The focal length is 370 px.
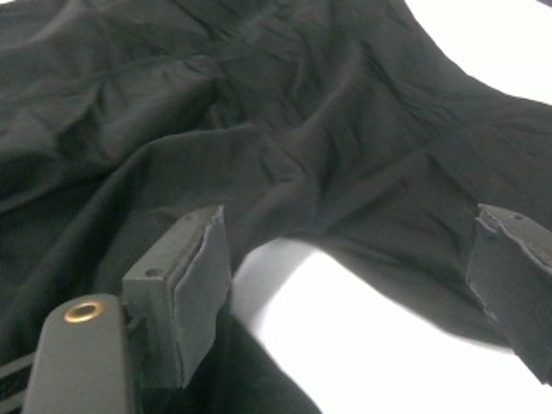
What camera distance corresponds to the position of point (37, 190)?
16.1 cm

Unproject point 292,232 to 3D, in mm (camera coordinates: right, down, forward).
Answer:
(8, 12, 174)

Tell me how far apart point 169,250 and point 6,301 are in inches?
3.82

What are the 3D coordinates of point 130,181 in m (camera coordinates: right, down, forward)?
(-0.063, -0.011, 0.170)

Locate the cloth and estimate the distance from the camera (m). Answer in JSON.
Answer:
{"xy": [306, 147], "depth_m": 0.184}

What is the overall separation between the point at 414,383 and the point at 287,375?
52 mm

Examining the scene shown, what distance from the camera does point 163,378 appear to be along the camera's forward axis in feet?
0.22

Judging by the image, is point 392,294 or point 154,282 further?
point 392,294

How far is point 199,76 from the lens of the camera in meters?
0.21

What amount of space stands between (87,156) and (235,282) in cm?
8.6

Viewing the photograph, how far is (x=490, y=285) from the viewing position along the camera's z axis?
0.08 meters

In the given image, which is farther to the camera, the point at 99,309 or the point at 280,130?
the point at 280,130

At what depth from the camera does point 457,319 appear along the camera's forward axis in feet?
0.53

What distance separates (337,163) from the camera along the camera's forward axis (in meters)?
0.20

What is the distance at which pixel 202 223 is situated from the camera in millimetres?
88

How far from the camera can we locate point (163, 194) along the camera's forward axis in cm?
17.2

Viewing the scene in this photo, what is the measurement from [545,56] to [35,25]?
1.240 ft

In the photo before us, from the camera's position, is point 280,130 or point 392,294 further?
point 280,130
